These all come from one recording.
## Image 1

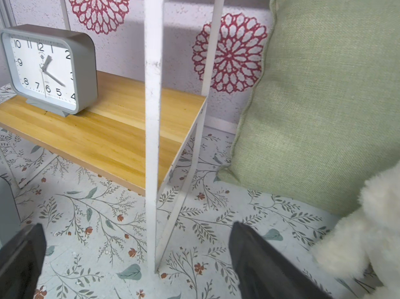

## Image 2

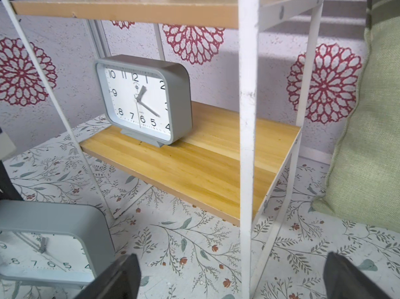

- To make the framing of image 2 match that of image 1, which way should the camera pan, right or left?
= right
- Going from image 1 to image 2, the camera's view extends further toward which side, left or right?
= left
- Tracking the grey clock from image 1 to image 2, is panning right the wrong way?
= no
